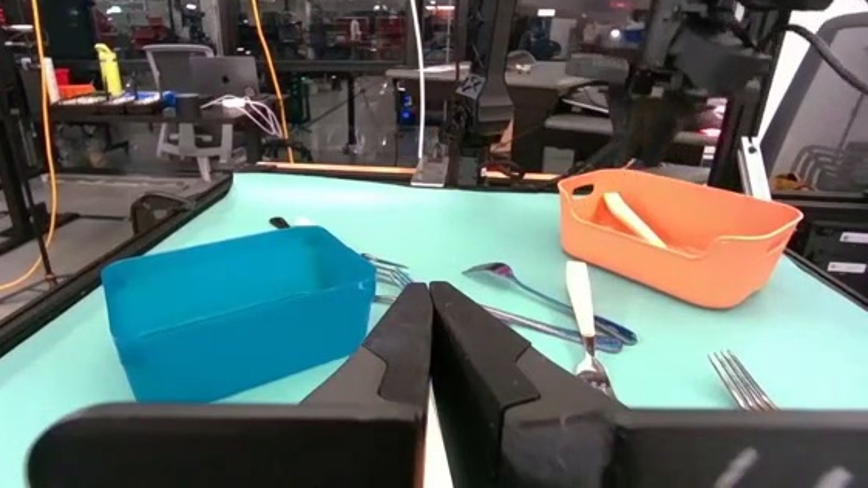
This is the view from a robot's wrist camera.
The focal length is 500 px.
[request] What move in the plane normal to the approach direction makes the tool tip face the thin fork @ (746, 397) head-on in millimetres? Reply in plain English.
[reply] Relative to where the gripper currently aims, the thin fork @ (746, 397) lies 241 millimetres to the right and 178 millimetres down.
[request] The thin fork @ (746, 397): how far in front of the fingers, along the direction the hand points in millimetres? Reply in plain English.
[reply] The forward distance from the fingertips along the gripper's pointing direction to the thin fork @ (746, 397) is 180 millimetres.
